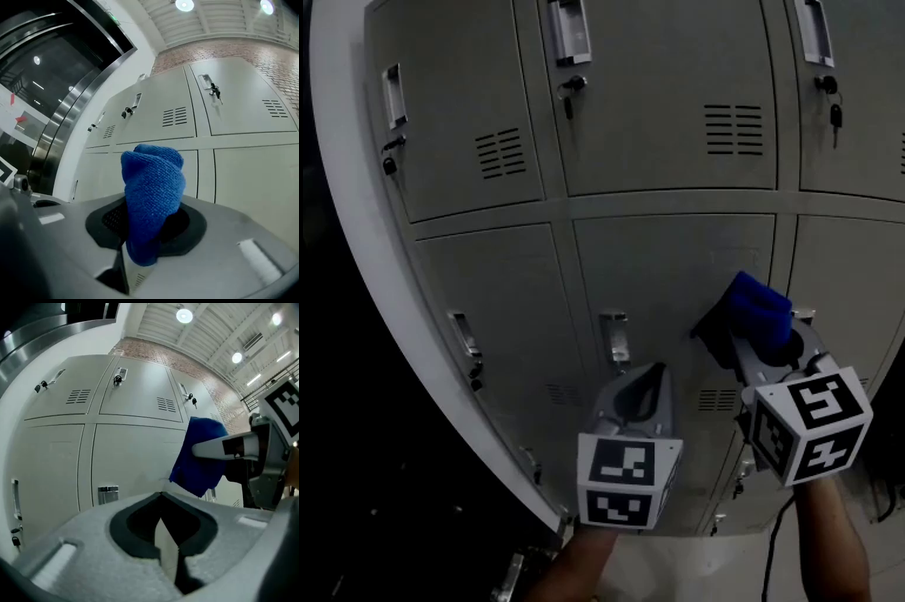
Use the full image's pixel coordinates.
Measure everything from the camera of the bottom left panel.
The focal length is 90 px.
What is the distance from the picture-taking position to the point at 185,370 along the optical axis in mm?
1410

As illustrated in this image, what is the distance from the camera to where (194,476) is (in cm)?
14.0

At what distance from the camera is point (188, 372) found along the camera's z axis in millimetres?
1423

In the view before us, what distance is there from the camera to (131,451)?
20.7 centimetres

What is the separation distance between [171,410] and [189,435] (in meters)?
0.184

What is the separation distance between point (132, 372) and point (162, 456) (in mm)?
375

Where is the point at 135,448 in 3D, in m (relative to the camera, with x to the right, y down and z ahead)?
(-0.034, -0.010, 0.211)

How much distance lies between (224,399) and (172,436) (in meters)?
2.628

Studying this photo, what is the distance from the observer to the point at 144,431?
23.0cm

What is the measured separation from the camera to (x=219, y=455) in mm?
98

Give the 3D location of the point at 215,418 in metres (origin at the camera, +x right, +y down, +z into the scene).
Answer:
(0.339, -0.180, 0.362)

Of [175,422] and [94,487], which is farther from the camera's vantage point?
[175,422]

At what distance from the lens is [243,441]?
2.81 inches

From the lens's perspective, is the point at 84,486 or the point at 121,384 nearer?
the point at 84,486

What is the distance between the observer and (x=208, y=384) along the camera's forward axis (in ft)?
5.127

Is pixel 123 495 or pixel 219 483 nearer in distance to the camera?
pixel 123 495

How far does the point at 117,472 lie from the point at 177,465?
0.126 metres
